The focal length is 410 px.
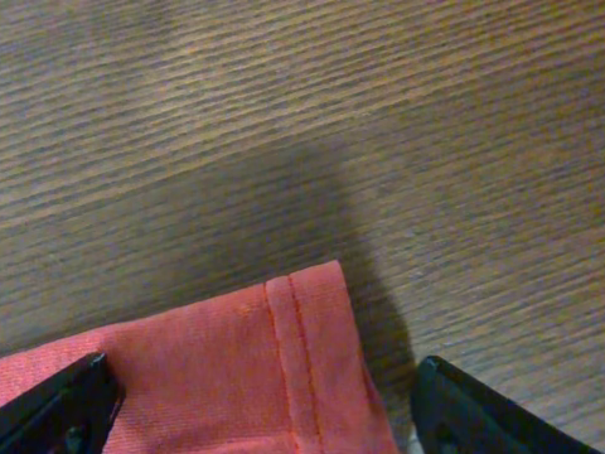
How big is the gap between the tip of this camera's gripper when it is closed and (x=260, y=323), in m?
0.012

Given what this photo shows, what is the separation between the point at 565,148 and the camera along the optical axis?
0.118m

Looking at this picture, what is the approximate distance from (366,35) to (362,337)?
0.083m

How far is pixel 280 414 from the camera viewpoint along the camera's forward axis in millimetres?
97

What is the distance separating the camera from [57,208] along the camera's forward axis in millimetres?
100

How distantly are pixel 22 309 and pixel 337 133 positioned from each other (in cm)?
9.3

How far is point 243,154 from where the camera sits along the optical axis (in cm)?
10.8

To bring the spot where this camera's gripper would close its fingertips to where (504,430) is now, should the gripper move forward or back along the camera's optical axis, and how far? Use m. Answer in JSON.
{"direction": "back", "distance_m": 0.029}

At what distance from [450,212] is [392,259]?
2.0cm

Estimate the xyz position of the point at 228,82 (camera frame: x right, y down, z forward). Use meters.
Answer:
(-0.020, -0.040, 0.111)

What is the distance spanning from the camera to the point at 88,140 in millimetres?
104

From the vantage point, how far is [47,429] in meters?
0.063

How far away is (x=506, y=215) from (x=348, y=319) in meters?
0.051

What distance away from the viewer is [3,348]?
0.094 metres

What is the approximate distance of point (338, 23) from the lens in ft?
0.386

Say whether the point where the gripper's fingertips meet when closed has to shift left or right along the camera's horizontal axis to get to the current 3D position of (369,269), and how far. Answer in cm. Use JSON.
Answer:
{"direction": "right", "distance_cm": 2.7}

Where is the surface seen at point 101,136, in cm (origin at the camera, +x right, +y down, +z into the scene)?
(-5.4, -2.4, 10.5)

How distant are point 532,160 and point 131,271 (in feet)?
0.363

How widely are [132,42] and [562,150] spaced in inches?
4.82

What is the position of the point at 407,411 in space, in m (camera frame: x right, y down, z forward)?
(0.025, 0.045, 0.102)

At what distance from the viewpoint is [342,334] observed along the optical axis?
0.101 meters

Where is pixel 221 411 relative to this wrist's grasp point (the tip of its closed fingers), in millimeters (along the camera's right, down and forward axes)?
(-10, 10, 2)
